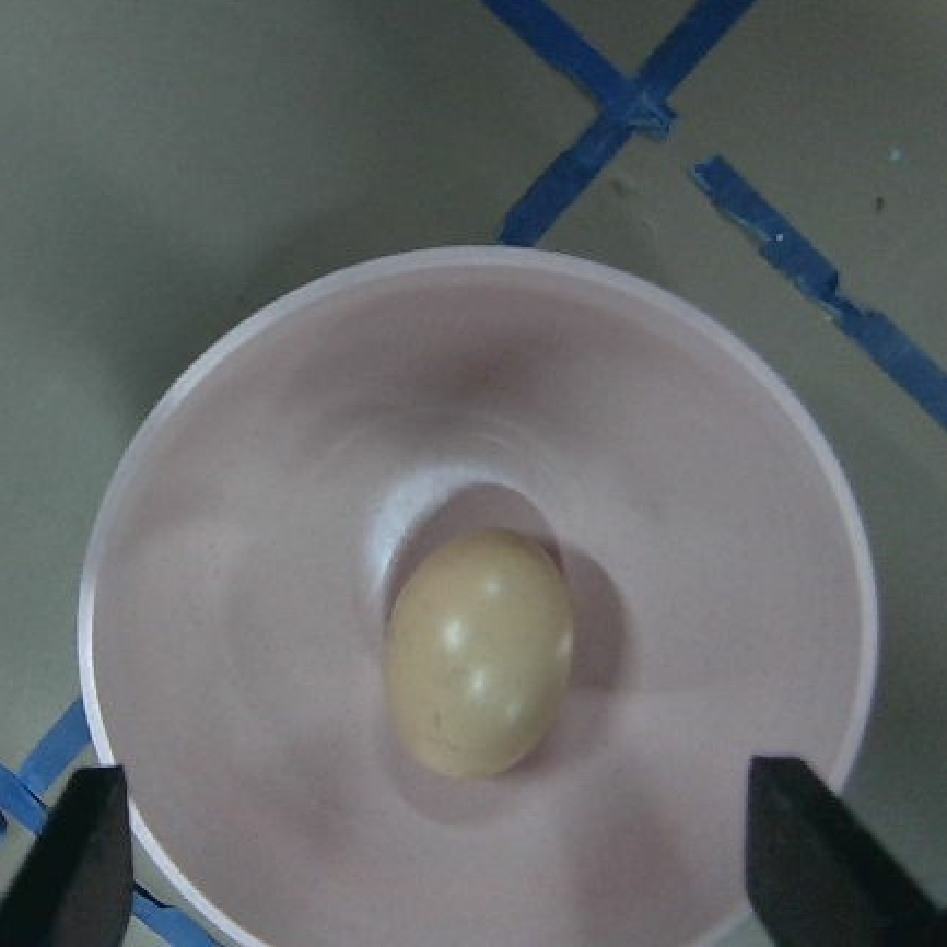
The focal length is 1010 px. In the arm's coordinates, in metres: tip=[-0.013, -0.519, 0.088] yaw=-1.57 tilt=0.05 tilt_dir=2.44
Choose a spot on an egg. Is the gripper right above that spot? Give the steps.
Egg: at (480, 639)
Going straight down, the gripper lands at: (417, 646)
Gap right in the image ≈ 0.014 m
Gap up in the image ≈ 0.002 m
Image right, in the arm's axes = (cos(yaw), sin(yaw)) = (cos(-1.57), sin(-1.57)) = (0.001, -1.000)
Image up, in the arm's axes = (-sin(yaw), cos(yaw)) = (1.000, 0.001)
Move = gap right × image right + gap up × image up = 0.014 × (0.001, -1.000) + 0.002 × (1.000, 0.001) = (0.002, -0.014) m
New position = tip + move = (-0.013, -0.519) + (0.002, -0.014) = (-0.011, -0.533) m
Distance to move = √(0.002² + (-0.014)²) = 0.014 m
Lined up (within 0.02 m)? 0.014 < 0.02, so yes
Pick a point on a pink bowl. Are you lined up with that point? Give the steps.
Pink bowl: at (425, 394)
Going straight down, the gripper lands at: (417, 646)
Gap right in the image ≈ 0.003 m
Gap up in the image ≈ 0.053 m
Image right, in the arm's axes = (cos(yaw), sin(yaw)) = (cos(-1.57), sin(-1.57)) = (0.001, -1.000)
Image up, in the arm's axes = (-sin(yaw), cos(yaw)) = (1.000, 0.001)
Move = gap right × image right + gap up × image up = 0.003 × (0.001, -1.000) + 0.053 × (1.000, 0.001) = (0.053, -0.003) m
New position = tip + move = (-0.013, -0.519) + (0.053, -0.003) = (0.040, -0.522) m
Distance to move = √(0.053² + (-0.003)²) = 0.053 m
Lined up (within 0.02 m)? 0.053 ≥ 0.02, so no
